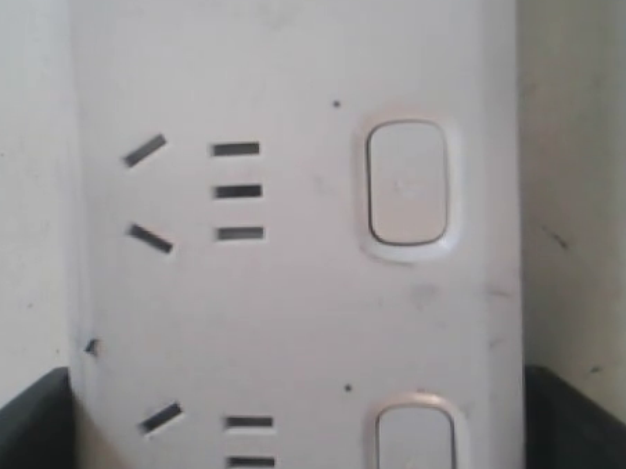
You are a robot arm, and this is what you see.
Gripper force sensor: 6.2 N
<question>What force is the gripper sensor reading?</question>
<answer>6.2 N</answer>
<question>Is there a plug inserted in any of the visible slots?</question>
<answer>No, the visible slots are all empty.</answer>
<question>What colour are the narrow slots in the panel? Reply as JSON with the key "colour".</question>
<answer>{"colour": "black"}</answer>
<question>Which sits further from the lens, point (580,215) or point (420,43)? Tell me briefly.</question>
<answer>Probably point (580,215).</answer>
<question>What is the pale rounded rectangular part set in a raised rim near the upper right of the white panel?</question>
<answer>A switch button</answer>
